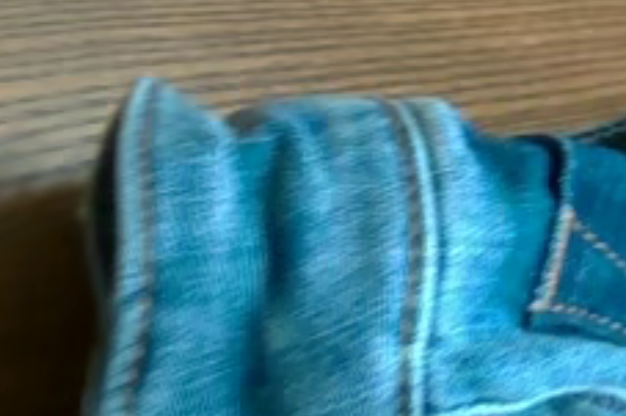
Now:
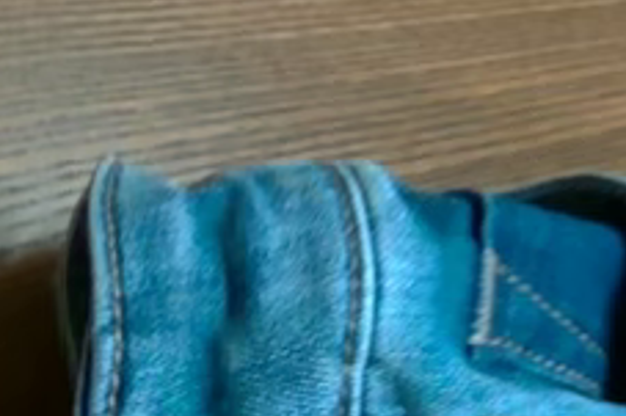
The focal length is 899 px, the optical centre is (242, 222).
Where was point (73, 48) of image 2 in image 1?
out of view
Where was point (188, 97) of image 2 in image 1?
[223, 28]
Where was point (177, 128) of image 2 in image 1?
[212, 59]
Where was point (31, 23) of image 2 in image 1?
out of view
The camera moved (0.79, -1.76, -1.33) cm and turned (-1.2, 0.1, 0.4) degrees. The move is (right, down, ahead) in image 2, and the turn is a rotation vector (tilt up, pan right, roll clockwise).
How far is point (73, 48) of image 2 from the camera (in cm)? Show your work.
Same point in image 1: out of view, so can't triangulate
Depth ≈ 20.0 cm
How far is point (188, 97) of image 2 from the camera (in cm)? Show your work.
Same point in image 1: (223, 28)
Lens distortion: small
With the camera's turn undone = (223, 28) rotated by (1.2, -0.1, -0.4) degrees = (220, 8)
Parallax in y = 8 − 97 = -89 px
Pixels from centre = 8 − 222 = -214 px
Depth = (focal length × move down − pixels from centre × move ahead) / parallax = (899 × (-1.76) − (-214) × (-1.33)) / (-89) = (-1582.24 − 284.62) / (-89) = -1866.86 / (-89) = 21.0 cm
